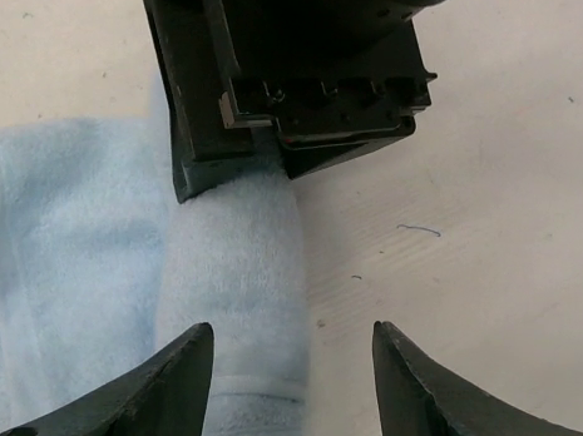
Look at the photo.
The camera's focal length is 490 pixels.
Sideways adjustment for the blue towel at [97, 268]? 0.090 m to the left
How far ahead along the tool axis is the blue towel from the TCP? About 0.070 m
